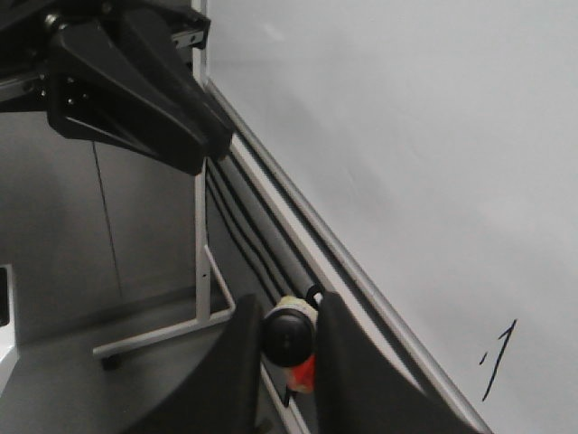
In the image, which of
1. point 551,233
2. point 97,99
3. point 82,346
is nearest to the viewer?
point 97,99

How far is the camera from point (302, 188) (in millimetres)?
510

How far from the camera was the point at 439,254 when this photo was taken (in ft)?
1.084

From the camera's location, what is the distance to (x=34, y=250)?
0.980 metres

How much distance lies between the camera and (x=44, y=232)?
0.962 metres

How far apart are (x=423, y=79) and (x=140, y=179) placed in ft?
2.569

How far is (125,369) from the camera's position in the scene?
1170 millimetres

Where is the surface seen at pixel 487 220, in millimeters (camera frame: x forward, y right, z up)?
(287, 125, -8)

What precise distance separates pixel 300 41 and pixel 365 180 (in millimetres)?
168

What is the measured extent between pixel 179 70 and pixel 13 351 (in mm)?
377

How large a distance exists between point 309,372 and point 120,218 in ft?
3.268

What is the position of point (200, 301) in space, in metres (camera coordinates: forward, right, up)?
(1.175, -0.243, -0.249)

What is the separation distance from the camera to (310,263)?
0.520 m

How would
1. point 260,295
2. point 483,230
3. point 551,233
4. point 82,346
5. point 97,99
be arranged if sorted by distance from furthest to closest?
point 82,346 → point 260,295 → point 483,230 → point 551,233 → point 97,99

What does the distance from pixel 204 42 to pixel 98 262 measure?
967mm

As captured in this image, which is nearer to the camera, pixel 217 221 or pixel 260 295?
pixel 260 295

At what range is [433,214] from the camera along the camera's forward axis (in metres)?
0.327

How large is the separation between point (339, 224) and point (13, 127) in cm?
65.8

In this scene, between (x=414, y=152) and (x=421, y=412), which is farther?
(x=414, y=152)

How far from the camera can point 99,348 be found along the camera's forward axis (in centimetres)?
115.3

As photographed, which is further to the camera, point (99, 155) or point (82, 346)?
point (82, 346)

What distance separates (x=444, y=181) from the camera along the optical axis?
12.29 inches

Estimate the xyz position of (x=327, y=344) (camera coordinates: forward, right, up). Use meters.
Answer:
(0.089, 0.007, -0.027)
